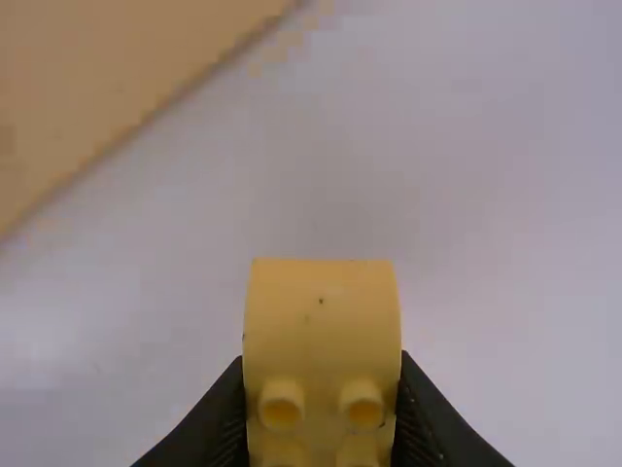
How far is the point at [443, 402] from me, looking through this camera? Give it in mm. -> I'd estimate 66 millimeters.
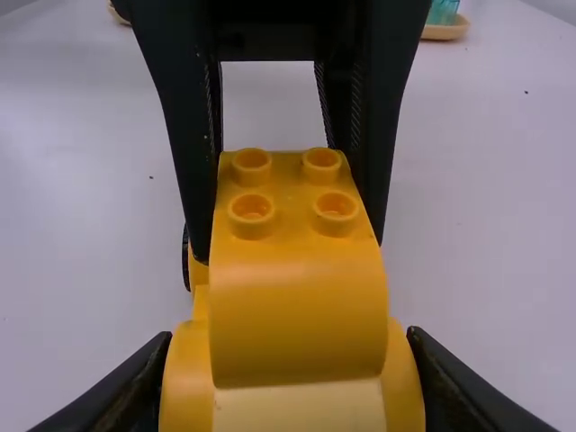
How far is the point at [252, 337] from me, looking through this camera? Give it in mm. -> I'd estimate 63 millimeters.
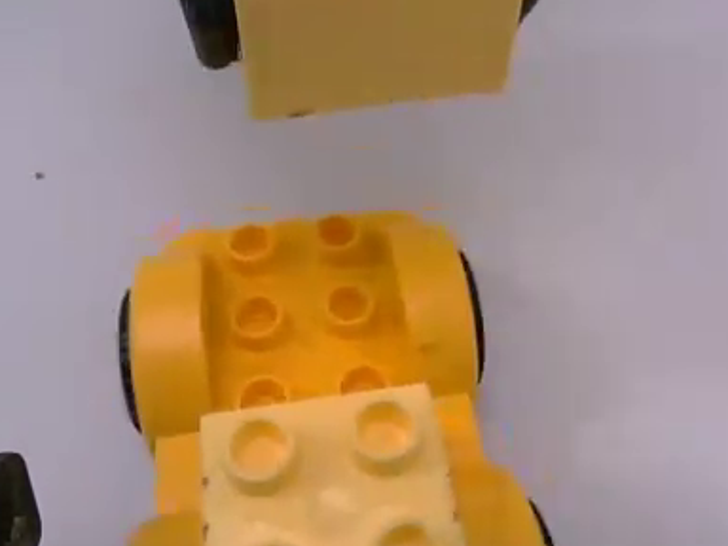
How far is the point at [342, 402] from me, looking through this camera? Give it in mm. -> I'd estimate 102 millimeters.
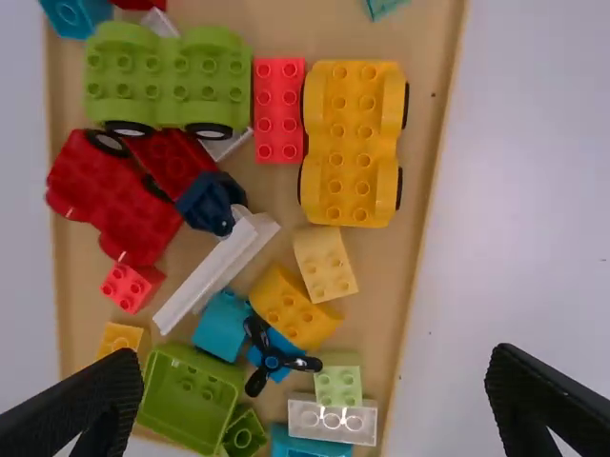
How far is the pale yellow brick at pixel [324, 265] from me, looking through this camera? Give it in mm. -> I'd estimate 238 millimeters.
